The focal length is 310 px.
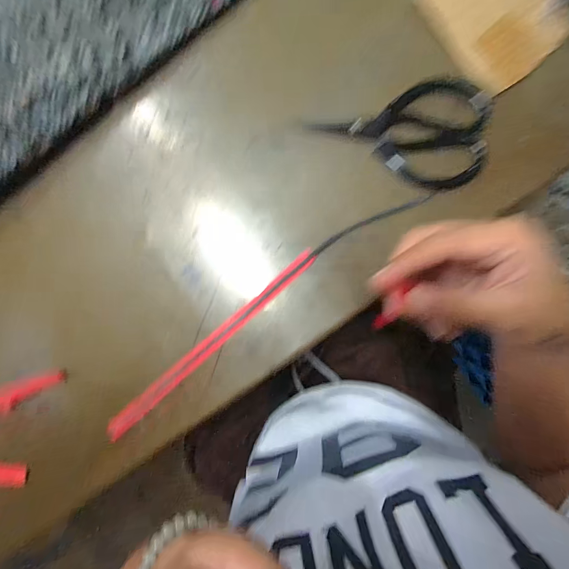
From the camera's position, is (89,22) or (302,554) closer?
(302,554)

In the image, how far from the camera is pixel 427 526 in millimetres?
196

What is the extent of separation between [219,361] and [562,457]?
0.30 m

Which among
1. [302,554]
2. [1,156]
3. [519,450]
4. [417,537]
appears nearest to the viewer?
[417,537]

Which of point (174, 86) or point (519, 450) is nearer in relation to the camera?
point (519, 450)

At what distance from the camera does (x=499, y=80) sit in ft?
1.01

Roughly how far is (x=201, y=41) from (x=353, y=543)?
45.1 cm

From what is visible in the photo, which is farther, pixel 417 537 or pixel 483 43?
pixel 483 43

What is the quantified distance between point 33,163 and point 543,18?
50.8cm

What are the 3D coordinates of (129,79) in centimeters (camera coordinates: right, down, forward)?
(-15.1, -19.9, 30.4)

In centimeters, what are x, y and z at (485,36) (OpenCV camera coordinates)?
(19.5, -24.1, 30.5)

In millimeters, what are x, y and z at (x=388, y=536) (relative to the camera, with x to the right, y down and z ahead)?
(67, 162, 201)

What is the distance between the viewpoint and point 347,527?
0.22 meters

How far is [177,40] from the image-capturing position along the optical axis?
308 mm

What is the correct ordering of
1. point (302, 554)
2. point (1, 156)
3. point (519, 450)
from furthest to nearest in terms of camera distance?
point (1, 156) > point (519, 450) > point (302, 554)

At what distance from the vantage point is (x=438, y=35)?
1.017ft

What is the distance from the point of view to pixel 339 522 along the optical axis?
22.6 centimetres

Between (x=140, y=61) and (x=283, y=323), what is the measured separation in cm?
29.0

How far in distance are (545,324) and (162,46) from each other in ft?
1.27

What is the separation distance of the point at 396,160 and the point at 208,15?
23.5 cm

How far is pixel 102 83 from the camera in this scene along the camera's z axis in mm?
299

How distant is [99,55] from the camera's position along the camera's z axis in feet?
0.96

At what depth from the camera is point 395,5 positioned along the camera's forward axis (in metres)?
0.31
